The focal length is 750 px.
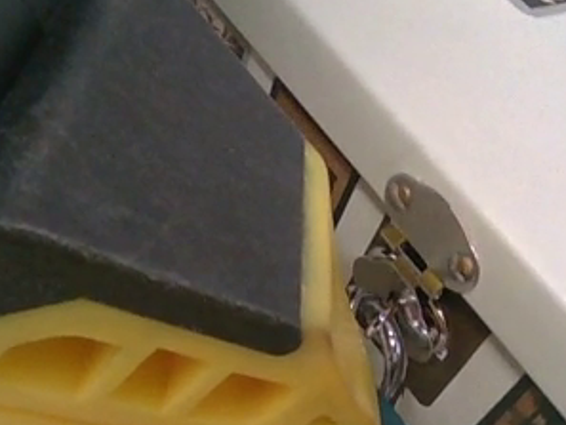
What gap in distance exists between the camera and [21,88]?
2.86 inches

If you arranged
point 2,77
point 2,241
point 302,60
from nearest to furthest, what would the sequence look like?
point 2,241
point 2,77
point 302,60

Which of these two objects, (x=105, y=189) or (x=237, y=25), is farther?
(x=237, y=25)

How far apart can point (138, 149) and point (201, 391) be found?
27mm

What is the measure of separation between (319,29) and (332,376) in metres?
0.067

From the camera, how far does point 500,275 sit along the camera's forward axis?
0.107 metres

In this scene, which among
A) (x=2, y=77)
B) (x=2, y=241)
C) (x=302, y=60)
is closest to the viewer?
(x=2, y=241)

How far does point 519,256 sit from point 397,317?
0.028m

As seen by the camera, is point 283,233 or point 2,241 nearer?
point 2,241

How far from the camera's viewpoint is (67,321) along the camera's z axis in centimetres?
6.3

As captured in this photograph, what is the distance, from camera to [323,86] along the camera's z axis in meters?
0.131

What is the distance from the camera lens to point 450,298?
12.0 centimetres

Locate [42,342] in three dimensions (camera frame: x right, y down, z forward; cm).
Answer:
(-2.3, 1.3, 7.2)

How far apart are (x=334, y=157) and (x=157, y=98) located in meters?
0.061

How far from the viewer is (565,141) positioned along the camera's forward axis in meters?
0.125

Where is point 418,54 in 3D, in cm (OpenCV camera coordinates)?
(2.3, -2.6, 13.3)

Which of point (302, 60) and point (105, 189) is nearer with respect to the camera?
point (105, 189)

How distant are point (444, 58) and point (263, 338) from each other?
78 mm

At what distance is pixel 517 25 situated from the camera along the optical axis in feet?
0.487

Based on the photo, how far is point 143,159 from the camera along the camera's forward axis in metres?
0.071

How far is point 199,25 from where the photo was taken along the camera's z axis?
0.317ft

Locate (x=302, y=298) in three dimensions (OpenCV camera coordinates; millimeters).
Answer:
(2, 9, 78)
